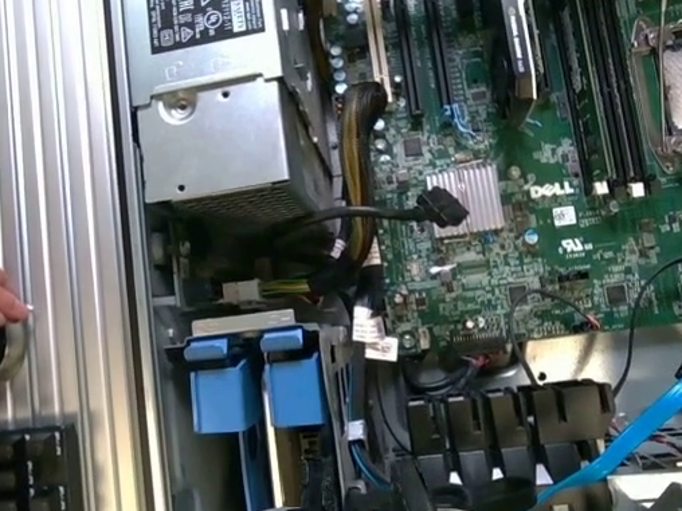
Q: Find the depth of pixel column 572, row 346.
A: approx. 350 mm
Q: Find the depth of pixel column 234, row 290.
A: approx. 276 mm
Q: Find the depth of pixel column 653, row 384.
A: approx. 337 mm
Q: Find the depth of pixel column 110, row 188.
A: approx. 410 mm
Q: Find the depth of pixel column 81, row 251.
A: approx. 406 mm
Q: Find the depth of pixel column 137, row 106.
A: approx. 225 mm
